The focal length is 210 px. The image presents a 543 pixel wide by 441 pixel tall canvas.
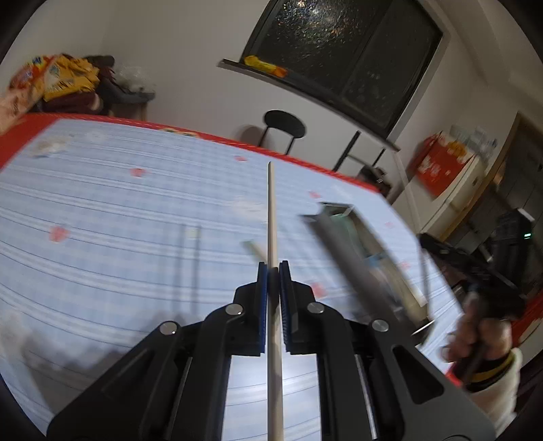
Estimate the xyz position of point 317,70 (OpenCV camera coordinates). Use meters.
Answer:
(0.307, -0.976, 1.108)

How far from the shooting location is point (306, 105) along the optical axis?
1.16 meters

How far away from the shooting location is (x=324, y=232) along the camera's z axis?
34.1 centimetres

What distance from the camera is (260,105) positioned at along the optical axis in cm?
110.3

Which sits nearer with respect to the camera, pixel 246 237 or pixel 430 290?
pixel 246 237

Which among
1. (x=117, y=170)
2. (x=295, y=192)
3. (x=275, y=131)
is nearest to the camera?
(x=117, y=170)

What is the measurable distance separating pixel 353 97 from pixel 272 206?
5.181 feet

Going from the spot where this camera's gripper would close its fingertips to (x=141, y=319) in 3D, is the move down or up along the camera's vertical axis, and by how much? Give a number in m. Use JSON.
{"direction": "down", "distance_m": 0.053}

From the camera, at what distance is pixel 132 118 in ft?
2.77

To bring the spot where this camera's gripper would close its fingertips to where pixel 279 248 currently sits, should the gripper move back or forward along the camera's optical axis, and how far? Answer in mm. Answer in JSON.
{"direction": "forward", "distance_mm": 155}

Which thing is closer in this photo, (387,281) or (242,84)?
(387,281)

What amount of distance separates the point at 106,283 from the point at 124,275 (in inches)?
0.83

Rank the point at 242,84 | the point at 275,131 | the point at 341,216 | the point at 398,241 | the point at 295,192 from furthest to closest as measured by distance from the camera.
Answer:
the point at 275,131 → the point at 242,84 → the point at 398,241 → the point at 295,192 → the point at 341,216

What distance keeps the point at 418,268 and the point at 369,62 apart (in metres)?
1.48

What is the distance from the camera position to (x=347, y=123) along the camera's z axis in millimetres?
1312

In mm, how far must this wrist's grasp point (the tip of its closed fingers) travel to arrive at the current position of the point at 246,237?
149

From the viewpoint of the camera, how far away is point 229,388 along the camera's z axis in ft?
0.42

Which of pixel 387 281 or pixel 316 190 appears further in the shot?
pixel 316 190

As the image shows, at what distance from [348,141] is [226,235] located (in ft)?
4.74

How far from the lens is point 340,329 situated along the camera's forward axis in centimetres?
6.3

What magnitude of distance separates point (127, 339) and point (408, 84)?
2146 mm

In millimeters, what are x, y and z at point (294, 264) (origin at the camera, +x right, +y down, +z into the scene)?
(30, 62, 273)

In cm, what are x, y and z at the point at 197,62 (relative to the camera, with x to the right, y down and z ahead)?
(-39.4, -82.7, 83.2)

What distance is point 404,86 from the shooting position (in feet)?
4.14

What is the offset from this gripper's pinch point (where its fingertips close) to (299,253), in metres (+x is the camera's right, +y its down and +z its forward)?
(0.040, 0.016, 0.162)

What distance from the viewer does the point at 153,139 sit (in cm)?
36.2

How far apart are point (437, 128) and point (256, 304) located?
2339mm
